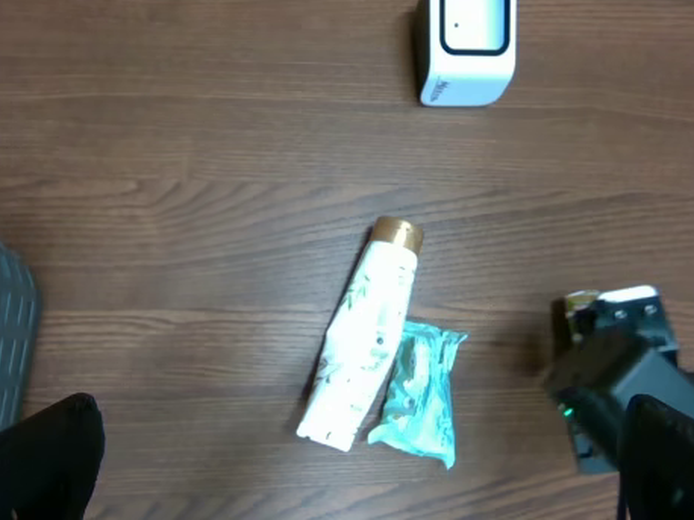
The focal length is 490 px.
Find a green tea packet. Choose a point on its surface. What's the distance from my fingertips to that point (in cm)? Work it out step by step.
Where the fingertips would meet: pixel (348, 422), depth ≈ 9.5 cm
Green tea packet: pixel (415, 429), depth ≈ 42.5 cm
Forward = object depth - fingertip depth = 42.5 - 9.5 = 33.0 cm
Right of the fingertips ≈ 5.5 cm
Down from the fingertips ≈ 12.3 cm
Total distance = √(forward² + right² + down²) = √(33.0² + 5.5² + 12.3²) = 35.6 cm
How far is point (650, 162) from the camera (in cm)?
55.8
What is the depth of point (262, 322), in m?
0.458
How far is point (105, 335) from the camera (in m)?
0.434
